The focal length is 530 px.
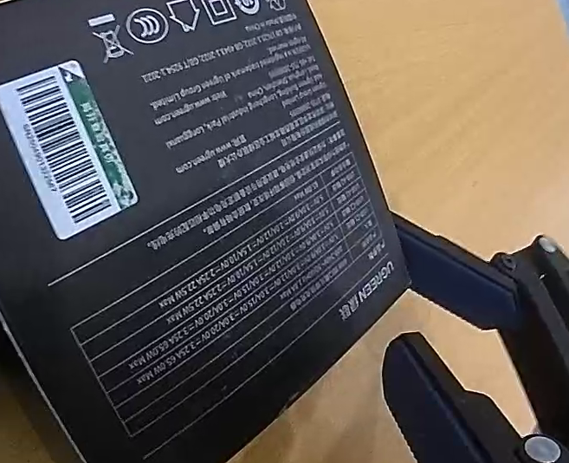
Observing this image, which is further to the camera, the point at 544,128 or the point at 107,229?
the point at 544,128

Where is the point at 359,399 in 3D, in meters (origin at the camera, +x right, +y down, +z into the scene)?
(0.033, 0.068, 0.211)

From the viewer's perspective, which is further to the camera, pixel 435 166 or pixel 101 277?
pixel 435 166

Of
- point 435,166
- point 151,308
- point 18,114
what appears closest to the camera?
point 18,114

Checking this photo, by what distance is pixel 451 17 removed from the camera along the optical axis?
0.31 meters

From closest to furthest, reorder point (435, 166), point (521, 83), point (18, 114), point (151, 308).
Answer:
point (18, 114) → point (151, 308) → point (435, 166) → point (521, 83)

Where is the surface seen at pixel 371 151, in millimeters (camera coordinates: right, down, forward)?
(38, -33, 227)

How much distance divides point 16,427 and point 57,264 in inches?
2.52

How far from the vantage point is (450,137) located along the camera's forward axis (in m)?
0.28

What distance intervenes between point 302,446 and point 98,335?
0.12 metres

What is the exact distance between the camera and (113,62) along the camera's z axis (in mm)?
87

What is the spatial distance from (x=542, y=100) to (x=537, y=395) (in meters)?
0.37

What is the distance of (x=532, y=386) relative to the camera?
132 millimetres

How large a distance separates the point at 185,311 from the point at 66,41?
0.177 ft

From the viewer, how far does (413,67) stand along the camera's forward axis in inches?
10.32

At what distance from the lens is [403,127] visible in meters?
0.25

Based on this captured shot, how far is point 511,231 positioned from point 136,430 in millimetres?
305

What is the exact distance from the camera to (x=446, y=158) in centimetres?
27.6

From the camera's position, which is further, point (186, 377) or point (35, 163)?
point (186, 377)

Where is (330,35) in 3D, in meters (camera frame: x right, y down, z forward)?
(0.021, -0.081, 0.214)

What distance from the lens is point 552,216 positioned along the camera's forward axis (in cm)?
40.8

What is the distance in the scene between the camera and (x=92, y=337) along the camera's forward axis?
0.09m
